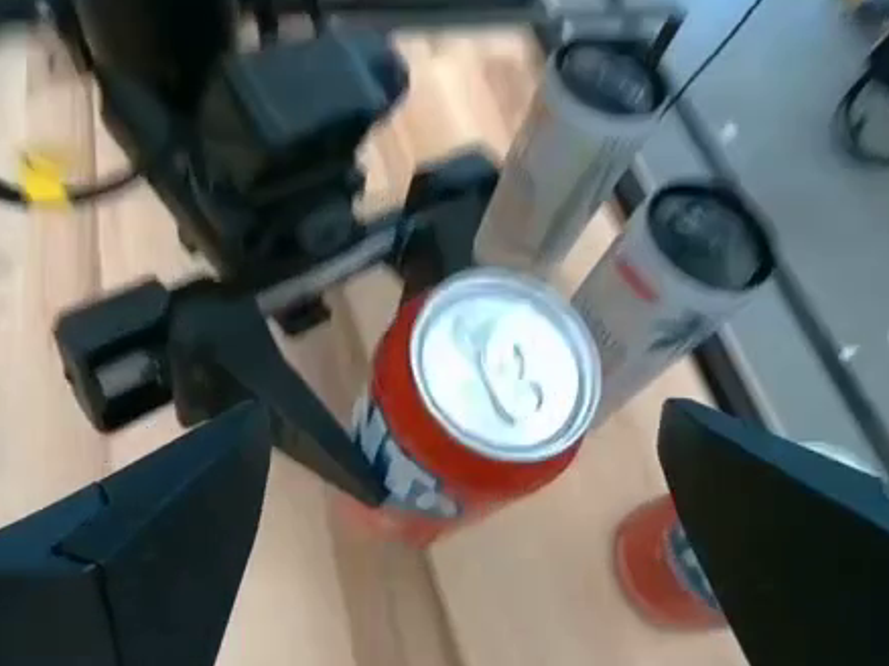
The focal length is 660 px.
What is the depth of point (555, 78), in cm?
29.6
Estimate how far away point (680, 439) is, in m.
0.100
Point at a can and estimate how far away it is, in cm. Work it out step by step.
Location: (589, 124)
Endpoints: (518, 135), (619, 178)
Size in pixels = sqrt((619 - 518)^2 + (178 - 135)^2) = 110 px
Real size ≈ 5.3 cm
Depth = focal length * real size / size in pixels = 660 * 5.3 / 110 = 31.8 cm
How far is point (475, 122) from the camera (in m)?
0.552
